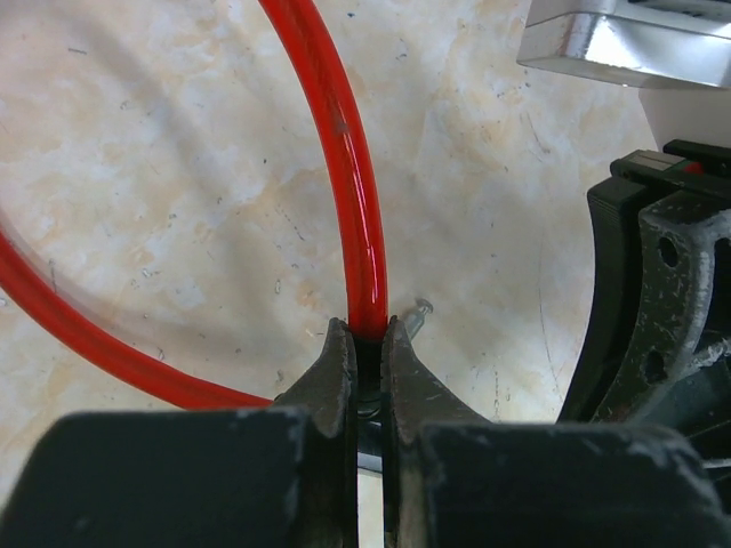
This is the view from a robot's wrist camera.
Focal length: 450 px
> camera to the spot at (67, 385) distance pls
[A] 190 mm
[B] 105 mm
A
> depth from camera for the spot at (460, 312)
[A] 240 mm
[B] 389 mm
A
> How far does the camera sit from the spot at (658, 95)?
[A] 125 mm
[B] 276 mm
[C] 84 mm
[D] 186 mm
A
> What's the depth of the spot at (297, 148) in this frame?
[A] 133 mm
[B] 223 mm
B
